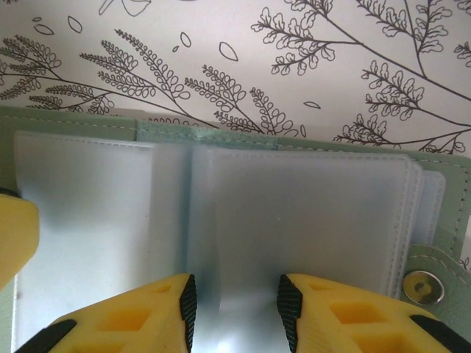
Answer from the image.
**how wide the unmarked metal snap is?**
0.011 meters.

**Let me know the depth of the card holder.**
0.081 meters.

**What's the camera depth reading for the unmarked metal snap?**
0.082 meters.

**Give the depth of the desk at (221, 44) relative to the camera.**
0.084 meters.

